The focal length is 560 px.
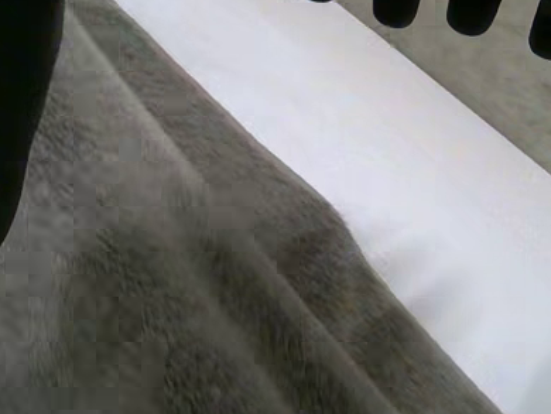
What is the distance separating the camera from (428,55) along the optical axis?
60.4 centimetres

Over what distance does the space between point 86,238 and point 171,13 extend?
259 mm

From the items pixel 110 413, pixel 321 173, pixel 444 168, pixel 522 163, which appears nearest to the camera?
pixel 110 413

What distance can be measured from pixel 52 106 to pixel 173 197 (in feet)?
0.229

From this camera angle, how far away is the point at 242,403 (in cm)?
18.3

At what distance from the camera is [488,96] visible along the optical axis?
0.572 metres

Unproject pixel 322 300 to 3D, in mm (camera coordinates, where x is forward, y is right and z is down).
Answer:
(245, 21, 41)

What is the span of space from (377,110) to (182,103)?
0.640ft

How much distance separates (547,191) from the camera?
0.503m

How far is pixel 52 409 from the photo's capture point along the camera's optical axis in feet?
0.525

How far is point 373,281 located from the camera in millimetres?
269

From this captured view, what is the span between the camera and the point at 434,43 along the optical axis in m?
0.597

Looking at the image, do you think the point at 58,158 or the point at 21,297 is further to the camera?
the point at 58,158

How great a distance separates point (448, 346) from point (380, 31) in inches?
17.80

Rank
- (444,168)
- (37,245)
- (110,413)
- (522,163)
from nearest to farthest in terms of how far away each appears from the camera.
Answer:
1. (110,413)
2. (37,245)
3. (444,168)
4. (522,163)

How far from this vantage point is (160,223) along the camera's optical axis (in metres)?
0.235

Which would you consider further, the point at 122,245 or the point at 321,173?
the point at 321,173

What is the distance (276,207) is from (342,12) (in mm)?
432

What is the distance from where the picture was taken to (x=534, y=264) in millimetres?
375

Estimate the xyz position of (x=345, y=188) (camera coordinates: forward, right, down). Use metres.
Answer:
(0.334, 0.042, -0.011)

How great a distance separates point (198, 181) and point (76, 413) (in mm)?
130

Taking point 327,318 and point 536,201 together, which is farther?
point 536,201

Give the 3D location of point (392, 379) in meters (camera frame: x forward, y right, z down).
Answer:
(0.228, 0.048, 0.072)
